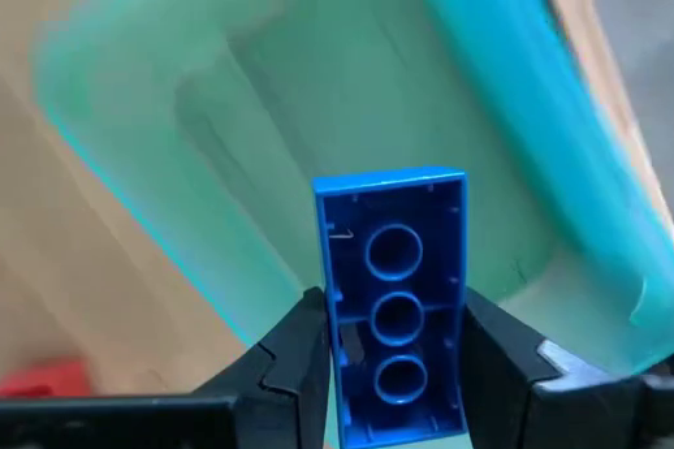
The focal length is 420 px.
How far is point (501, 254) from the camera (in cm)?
19.9
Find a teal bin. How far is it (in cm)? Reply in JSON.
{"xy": [219, 99], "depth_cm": 17.7}
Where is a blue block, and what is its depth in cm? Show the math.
Position in the image: (393, 212)
Endpoints: (329, 314), (462, 301)
Size in the image = sqrt((462 - 329)^2 + (314 - 301)^2) = 134 px
Actual size: about 2.9 cm
Distance from the camera = focal length * actual size / size in the image = 420 * 2.9 / 134 = 9.1 cm
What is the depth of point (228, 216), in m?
0.19
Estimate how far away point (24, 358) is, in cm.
19.8
